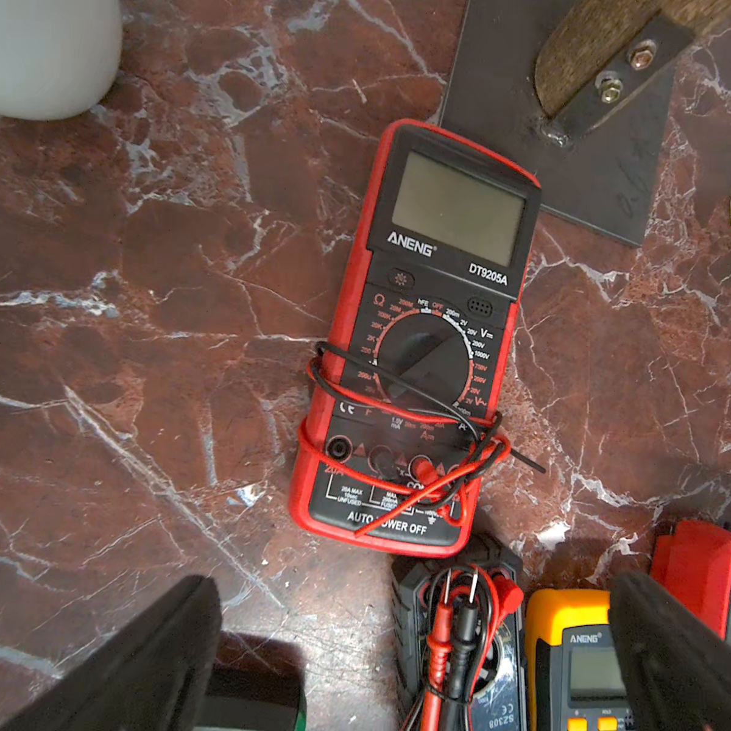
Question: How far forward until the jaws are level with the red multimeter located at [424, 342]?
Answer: 11.1 cm

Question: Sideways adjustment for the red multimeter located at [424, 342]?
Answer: 0.6 cm right

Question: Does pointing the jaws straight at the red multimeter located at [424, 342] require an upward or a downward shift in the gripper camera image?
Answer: Up

